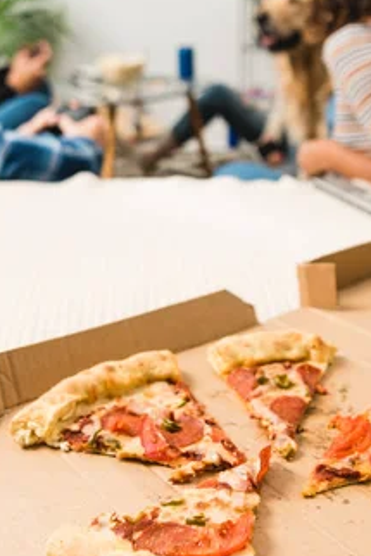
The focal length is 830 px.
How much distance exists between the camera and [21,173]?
1650 mm

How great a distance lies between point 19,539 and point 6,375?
0.60 feet

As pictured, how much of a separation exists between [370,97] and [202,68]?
9.56ft

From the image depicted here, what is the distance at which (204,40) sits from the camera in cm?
418

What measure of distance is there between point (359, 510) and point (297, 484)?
54mm

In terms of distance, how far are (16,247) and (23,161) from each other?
1.73 ft

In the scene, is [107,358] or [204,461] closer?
[204,461]

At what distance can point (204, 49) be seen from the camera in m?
4.20

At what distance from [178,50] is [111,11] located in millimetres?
540

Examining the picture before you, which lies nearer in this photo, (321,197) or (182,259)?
(182,259)

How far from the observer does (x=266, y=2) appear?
291 centimetres

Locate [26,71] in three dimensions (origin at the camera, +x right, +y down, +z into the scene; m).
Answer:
(-0.63, -0.82, 3.28)

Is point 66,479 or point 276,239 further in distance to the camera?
point 276,239

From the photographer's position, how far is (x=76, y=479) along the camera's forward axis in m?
0.63

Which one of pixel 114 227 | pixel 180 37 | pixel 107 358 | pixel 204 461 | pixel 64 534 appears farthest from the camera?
pixel 180 37

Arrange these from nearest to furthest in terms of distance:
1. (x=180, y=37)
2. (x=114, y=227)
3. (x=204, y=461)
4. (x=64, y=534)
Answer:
(x=64, y=534)
(x=204, y=461)
(x=114, y=227)
(x=180, y=37)

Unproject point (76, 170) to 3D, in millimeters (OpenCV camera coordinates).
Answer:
(-225, -224, 1717)

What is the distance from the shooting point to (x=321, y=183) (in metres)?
1.43

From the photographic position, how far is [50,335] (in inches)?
35.1

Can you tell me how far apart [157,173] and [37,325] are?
9.18 feet

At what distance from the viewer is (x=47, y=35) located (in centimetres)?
418

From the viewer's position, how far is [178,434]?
68 centimetres

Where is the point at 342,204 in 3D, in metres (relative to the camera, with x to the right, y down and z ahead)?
(0.26, -0.12, 1.35)
